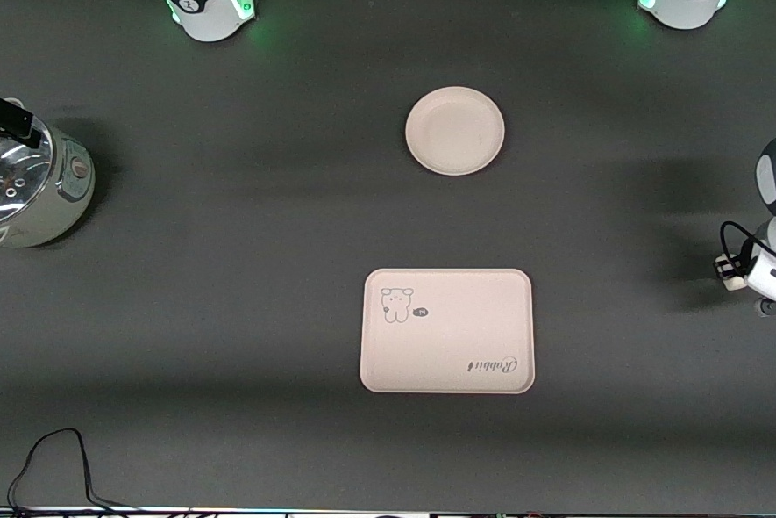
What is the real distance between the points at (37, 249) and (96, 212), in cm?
12.4
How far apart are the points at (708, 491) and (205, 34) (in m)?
1.292
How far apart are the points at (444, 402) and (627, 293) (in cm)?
38.0
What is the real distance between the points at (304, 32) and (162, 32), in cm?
32.3
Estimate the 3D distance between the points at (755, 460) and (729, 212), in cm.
42.8
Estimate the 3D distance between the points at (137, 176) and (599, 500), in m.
1.047
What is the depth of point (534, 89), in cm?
119.2
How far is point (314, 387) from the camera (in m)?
1.002
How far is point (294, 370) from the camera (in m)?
1.015
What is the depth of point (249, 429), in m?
0.983
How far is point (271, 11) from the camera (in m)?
1.291
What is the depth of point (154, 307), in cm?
106.4
